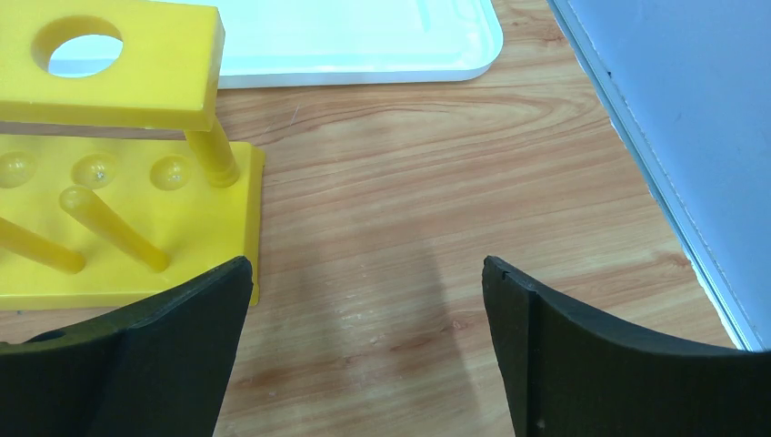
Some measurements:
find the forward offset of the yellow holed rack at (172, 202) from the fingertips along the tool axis The yellow holed rack at (172, 202) is 1.3 in ahead.
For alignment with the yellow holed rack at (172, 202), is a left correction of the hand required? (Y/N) Y
